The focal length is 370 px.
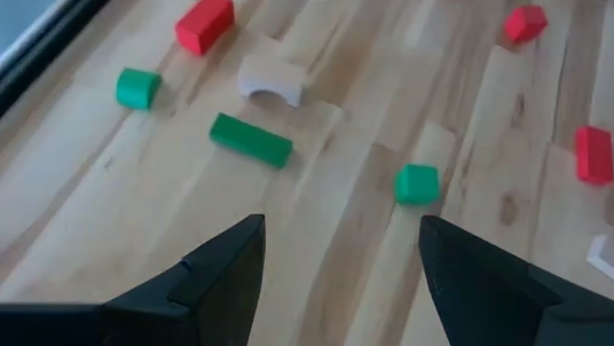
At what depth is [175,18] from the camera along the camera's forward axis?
15.88 inches

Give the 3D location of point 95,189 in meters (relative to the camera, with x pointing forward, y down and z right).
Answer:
(0.330, 0.015, -0.186)

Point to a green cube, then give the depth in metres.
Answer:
(416, 182), 0.336 metres

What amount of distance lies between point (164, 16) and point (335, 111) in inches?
8.40

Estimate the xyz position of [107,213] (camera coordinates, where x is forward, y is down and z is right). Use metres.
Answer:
(0.324, 0.035, -0.173)

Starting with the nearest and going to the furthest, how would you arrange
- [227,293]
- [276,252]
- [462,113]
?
[227,293]
[276,252]
[462,113]

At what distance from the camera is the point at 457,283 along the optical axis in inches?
3.31

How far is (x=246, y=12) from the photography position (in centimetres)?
41.8

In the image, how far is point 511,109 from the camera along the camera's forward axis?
414mm

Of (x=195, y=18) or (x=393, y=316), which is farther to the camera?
(x=195, y=18)

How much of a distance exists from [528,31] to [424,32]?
12.7 cm

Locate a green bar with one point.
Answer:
(251, 141)

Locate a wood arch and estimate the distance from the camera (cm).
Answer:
(273, 80), 35.5 cm

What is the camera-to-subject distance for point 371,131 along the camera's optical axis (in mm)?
383

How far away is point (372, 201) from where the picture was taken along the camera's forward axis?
35.6 cm

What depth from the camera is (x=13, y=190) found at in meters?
0.32

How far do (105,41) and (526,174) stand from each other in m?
0.46

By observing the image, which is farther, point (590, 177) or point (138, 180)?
point (590, 177)

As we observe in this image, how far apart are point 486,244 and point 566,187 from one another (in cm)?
38.1

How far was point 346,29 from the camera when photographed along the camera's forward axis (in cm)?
42.6
